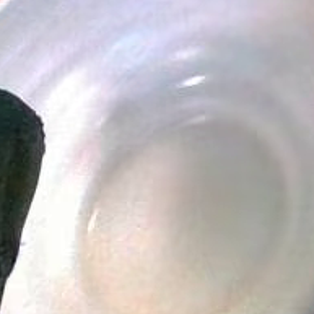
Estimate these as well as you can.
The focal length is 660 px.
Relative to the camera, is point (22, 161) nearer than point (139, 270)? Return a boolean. True
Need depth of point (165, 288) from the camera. Approx. 19.0 centimeters.
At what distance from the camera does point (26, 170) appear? Approx. 9.4 centimeters.
